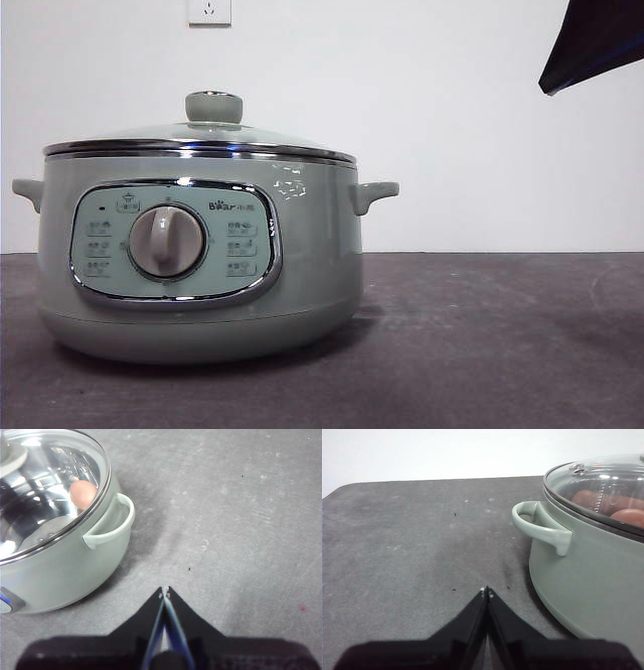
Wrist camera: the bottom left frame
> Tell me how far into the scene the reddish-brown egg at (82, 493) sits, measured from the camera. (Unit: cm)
approximately 34.0 centimetres
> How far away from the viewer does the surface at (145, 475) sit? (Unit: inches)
approximately 18.6 inches
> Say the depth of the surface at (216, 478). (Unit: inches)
approximately 17.8 inches
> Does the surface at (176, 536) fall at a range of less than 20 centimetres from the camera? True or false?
false
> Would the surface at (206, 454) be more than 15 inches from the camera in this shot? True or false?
true
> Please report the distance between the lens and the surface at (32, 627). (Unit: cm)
approximately 30.8 centimetres
